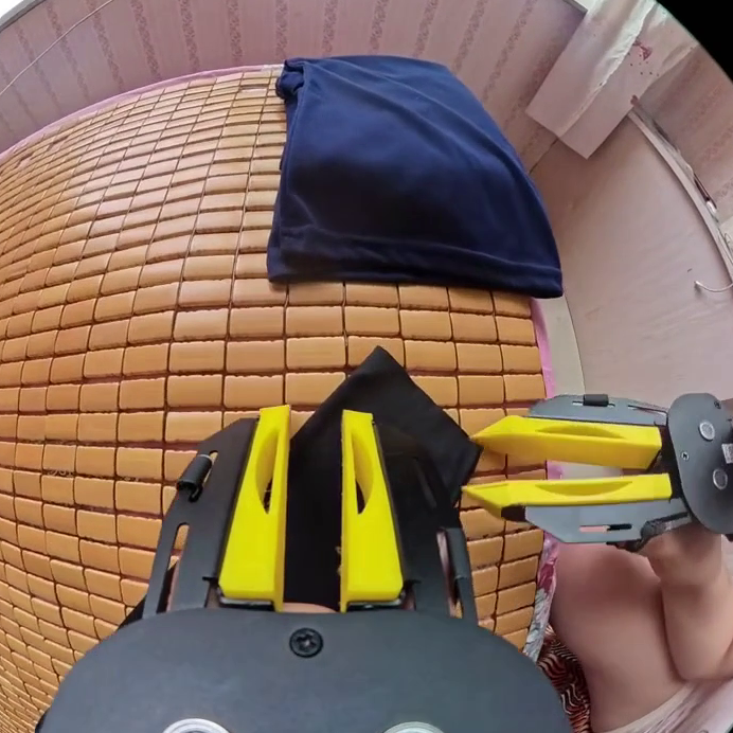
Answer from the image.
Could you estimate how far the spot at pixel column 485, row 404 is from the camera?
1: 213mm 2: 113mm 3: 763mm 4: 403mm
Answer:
1
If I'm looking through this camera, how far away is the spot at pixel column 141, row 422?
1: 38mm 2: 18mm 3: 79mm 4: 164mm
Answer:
4
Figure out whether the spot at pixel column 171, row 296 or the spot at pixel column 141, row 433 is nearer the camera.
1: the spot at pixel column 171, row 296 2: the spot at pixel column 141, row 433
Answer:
2
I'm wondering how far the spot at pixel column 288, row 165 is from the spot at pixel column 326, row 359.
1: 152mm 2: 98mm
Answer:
1
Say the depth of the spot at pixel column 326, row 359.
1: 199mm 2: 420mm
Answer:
1
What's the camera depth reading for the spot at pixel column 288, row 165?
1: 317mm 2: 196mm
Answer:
2
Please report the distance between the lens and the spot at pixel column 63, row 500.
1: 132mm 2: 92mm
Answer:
1
